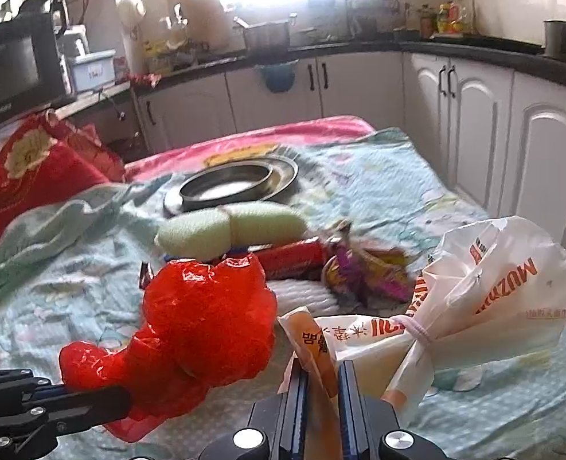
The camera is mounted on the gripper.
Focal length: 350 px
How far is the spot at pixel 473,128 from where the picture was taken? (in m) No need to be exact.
1.06 m
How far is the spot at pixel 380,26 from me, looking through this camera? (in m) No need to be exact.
1.80 m
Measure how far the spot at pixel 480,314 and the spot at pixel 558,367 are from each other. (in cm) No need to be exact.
15 cm
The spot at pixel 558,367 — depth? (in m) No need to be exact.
0.18 m
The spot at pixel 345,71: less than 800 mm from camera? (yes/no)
no
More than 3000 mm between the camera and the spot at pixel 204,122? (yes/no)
no
